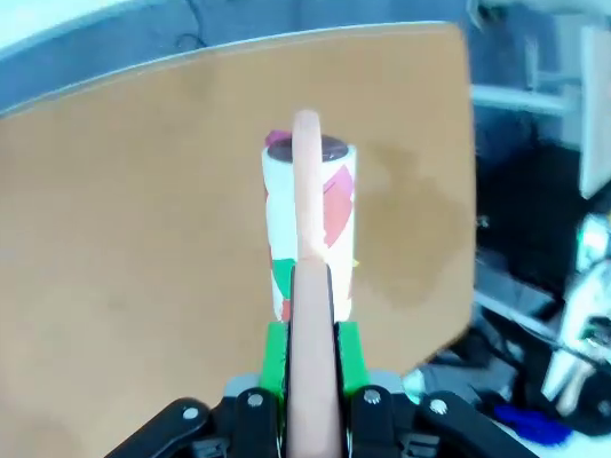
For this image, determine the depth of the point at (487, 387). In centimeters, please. 248.1 cm
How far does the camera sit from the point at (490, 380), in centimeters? 247.5 cm
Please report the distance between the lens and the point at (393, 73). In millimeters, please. 541 mm
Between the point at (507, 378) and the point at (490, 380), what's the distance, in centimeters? 16.0 cm
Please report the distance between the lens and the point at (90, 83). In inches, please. 13.4 in
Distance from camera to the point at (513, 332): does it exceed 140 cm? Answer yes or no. yes
